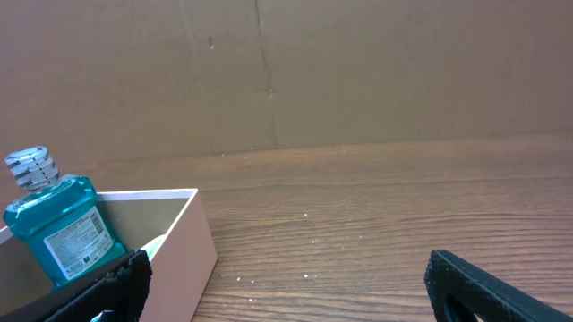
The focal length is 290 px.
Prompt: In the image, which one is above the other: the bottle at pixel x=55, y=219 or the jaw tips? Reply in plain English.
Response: The bottle at pixel x=55, y=219 appears above the jaw tips in the image.

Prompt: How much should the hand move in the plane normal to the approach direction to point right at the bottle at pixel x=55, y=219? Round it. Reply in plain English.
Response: In the gripper's own frame, pointing the fingers straight at the bottle at pixel x=55, y=219 calls for a shift of 22 centimeters left and 10 centimeters down.

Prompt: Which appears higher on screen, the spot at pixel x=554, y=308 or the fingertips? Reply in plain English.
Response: The fingertips are higher in the image.

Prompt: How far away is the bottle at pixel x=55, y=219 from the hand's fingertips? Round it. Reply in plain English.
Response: Distance from the claw tips to the bottle at pixel x=55, y=219 is estimated at 29 centimeters.

